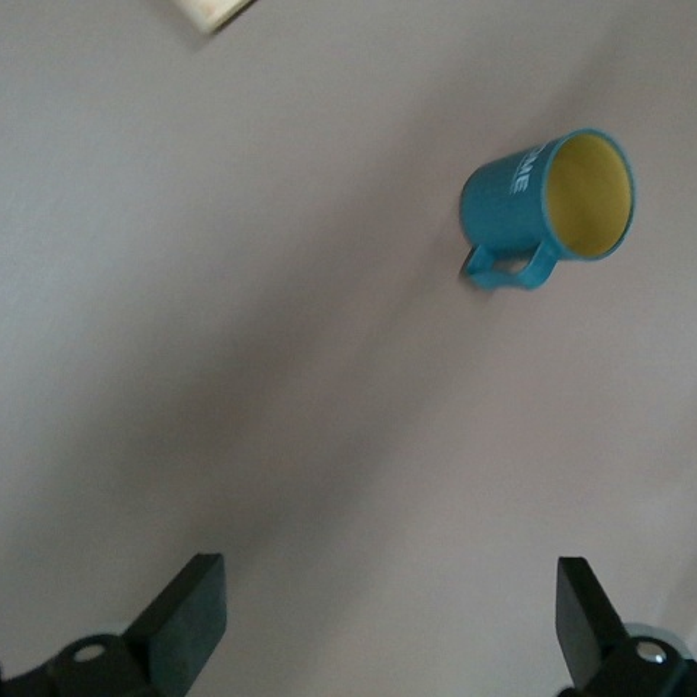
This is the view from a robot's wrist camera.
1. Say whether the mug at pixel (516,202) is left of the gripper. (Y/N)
N.
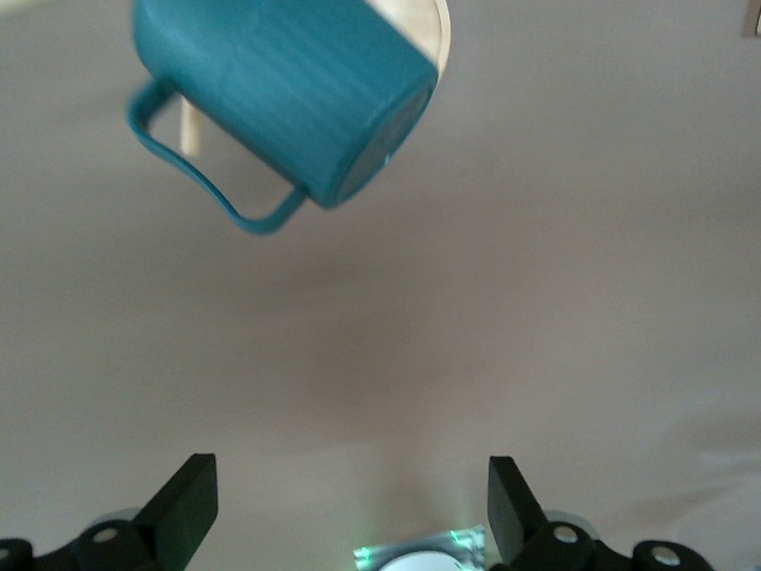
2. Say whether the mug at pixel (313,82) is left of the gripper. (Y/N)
Y.
